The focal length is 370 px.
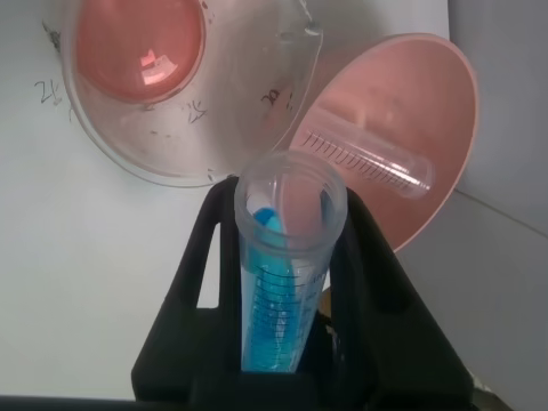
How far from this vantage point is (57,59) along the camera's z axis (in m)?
0.178

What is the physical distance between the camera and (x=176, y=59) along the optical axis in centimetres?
20.5

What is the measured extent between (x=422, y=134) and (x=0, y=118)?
0.859 ft

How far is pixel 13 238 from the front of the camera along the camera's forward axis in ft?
0.677

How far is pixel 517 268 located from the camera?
0.408 m

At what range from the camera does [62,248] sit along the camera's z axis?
0.225 meters

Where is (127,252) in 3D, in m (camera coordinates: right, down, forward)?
(-0.101, 0.033, 0.249)

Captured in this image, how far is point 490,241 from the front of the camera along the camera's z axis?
0.420 m

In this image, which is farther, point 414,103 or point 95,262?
point 414,103

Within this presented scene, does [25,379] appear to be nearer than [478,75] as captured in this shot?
Yes

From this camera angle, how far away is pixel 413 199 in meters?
0.281

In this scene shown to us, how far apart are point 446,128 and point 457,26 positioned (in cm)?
9.3

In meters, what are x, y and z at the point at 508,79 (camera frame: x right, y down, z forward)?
(0.174, -0.094, 0.286)

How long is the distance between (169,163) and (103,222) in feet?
0.185

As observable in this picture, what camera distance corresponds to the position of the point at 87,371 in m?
0.281

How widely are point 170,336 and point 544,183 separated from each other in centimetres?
35.1

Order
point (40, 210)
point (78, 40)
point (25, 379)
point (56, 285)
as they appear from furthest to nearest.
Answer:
point (25, 379) > point (56, 285) > point (40, 210) > point (78, 40)
